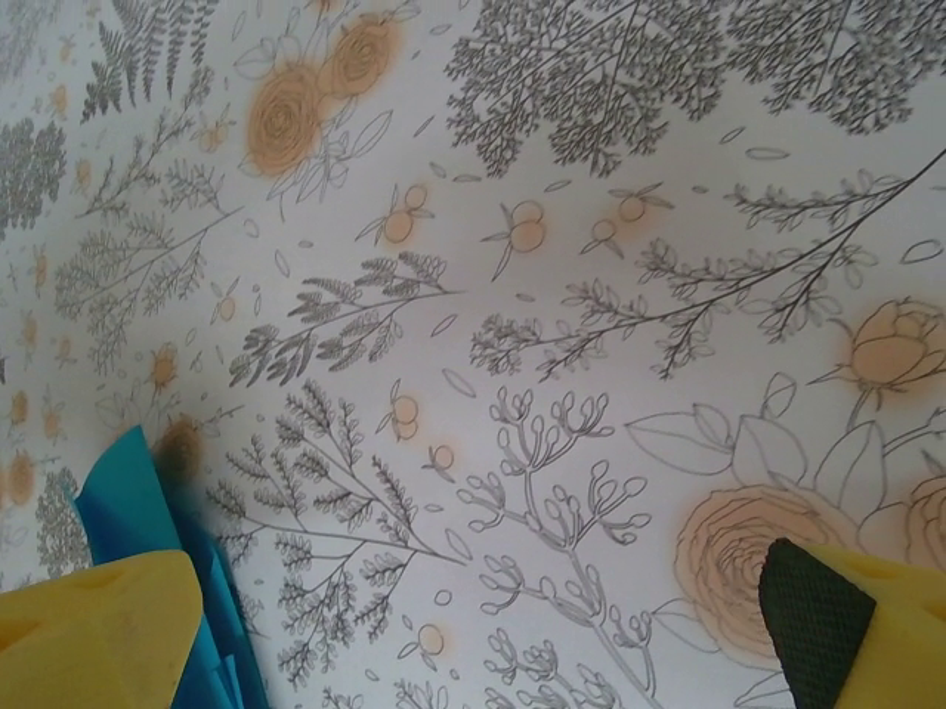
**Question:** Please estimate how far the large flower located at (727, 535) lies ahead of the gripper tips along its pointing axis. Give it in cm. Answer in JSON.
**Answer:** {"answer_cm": 3.4}

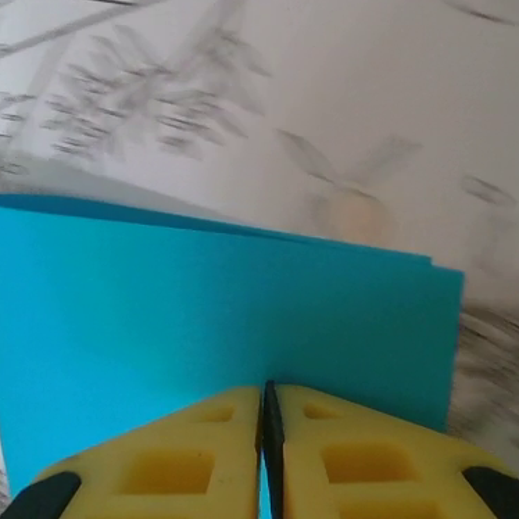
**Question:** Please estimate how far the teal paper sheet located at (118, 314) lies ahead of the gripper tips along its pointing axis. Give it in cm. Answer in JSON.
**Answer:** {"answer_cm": 1.3}

